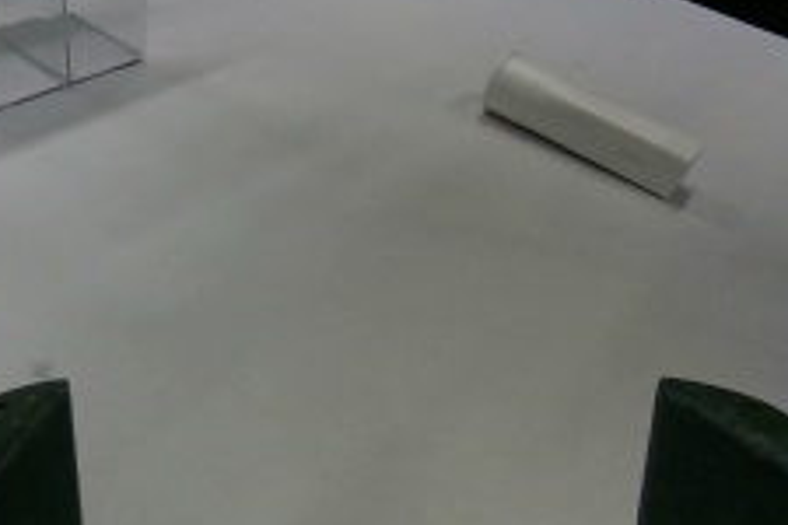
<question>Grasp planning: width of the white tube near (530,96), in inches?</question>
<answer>0.8 in</answer>
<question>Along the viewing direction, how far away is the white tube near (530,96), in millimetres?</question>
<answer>317 mm</answer>
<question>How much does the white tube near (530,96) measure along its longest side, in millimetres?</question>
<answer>85 mm</answer>
